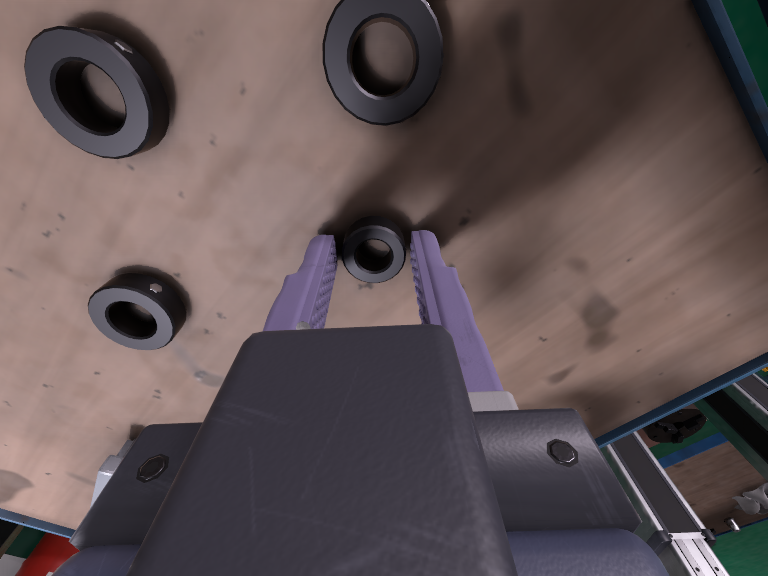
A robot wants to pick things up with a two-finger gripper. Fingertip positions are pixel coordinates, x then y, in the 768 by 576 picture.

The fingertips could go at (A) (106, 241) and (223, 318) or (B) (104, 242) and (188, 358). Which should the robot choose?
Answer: B

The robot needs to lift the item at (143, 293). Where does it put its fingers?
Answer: [[84, 267], [196, 341]]

